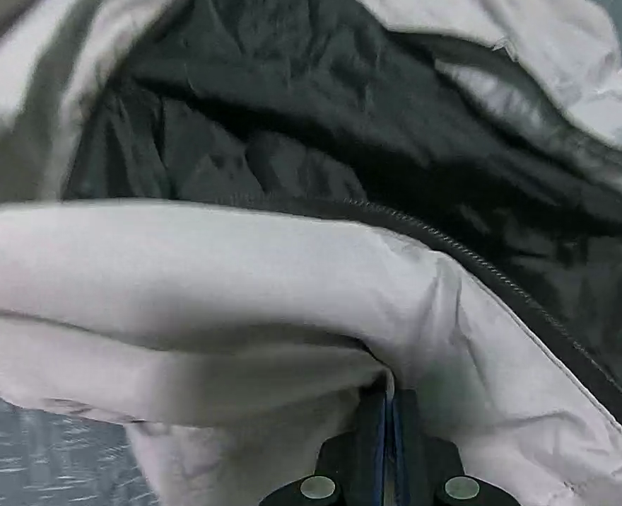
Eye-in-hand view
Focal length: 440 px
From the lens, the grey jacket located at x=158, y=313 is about 12.6 cm away.
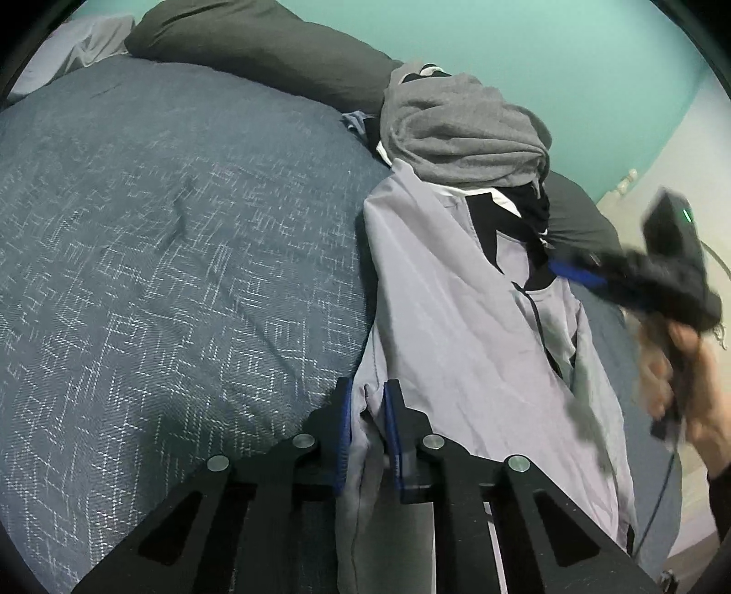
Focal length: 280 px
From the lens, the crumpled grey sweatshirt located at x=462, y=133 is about 37.2 cm away.
